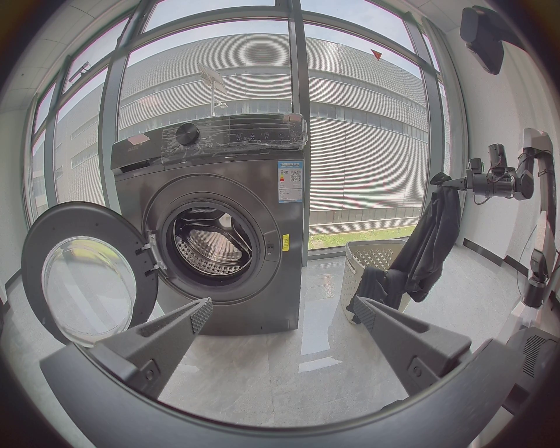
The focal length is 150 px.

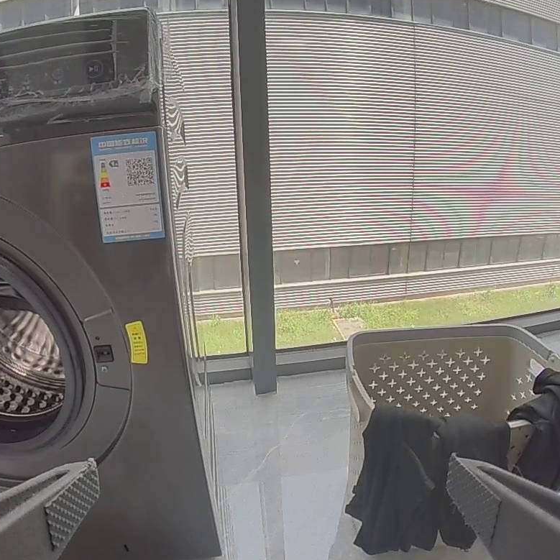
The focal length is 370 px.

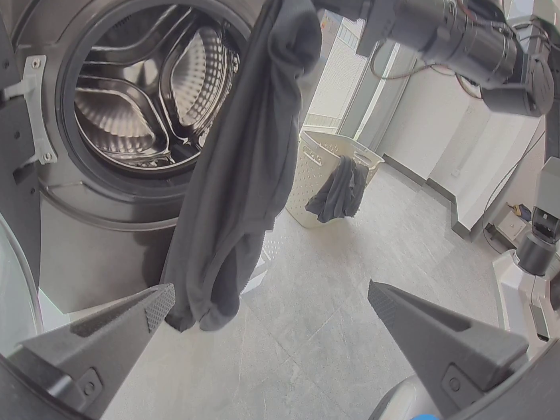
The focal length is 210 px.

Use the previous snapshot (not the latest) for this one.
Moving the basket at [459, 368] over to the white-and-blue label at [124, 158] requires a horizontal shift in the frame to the left.
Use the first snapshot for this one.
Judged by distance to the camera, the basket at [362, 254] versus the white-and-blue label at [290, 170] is farther.
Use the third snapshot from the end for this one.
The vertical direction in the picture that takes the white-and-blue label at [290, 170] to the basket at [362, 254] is down.
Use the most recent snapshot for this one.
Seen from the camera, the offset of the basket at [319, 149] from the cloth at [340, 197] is 6.5 centimetres left, 17.5 centimetres up and 4.0 centimetres forward.
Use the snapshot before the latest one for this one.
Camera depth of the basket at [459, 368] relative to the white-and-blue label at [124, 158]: farther.
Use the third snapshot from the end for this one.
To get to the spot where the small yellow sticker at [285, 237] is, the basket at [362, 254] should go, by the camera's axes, 42.1 centimetres left, 12.2 centimetres up and 28.9 centimetres back.
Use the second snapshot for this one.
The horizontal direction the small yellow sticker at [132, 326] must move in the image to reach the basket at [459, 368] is right.
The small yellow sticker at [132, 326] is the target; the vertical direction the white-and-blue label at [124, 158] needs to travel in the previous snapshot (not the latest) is down.
